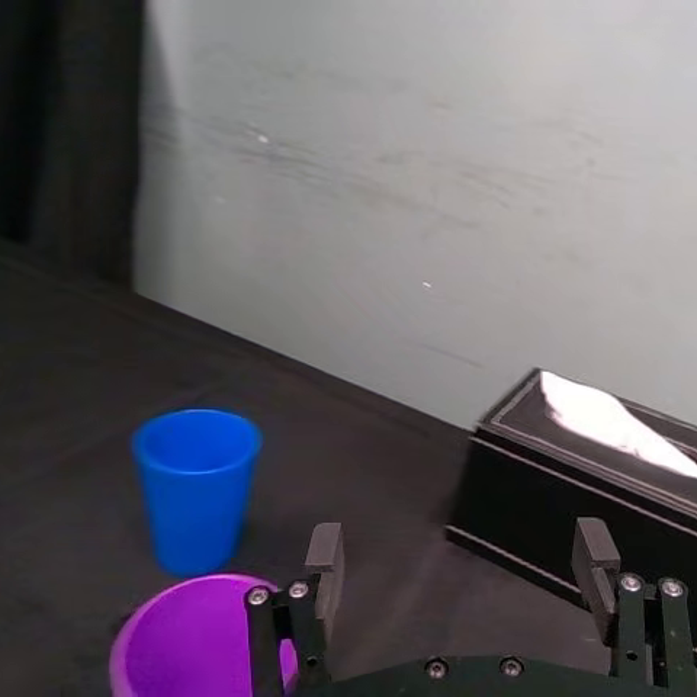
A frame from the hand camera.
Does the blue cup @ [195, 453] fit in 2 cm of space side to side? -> No.
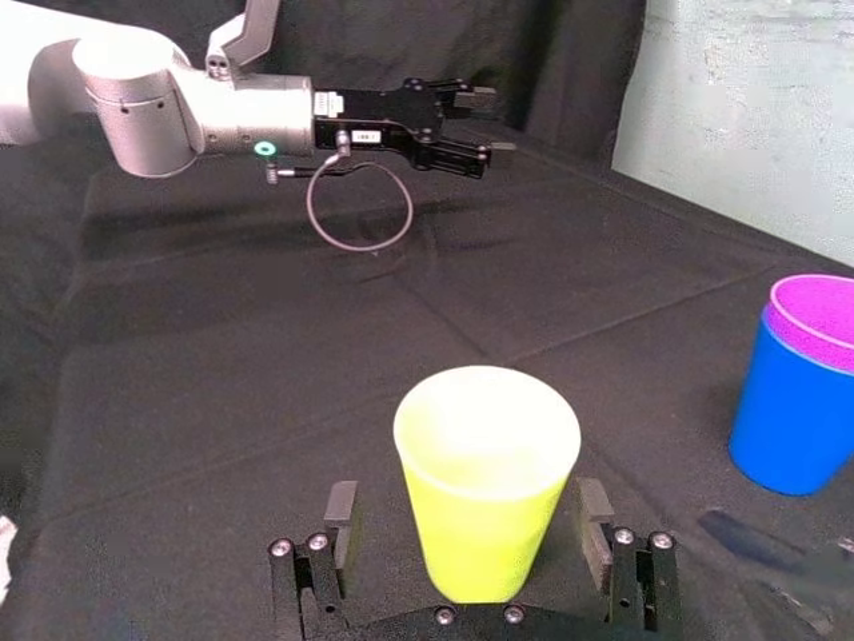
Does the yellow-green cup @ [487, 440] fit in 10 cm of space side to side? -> Yes.
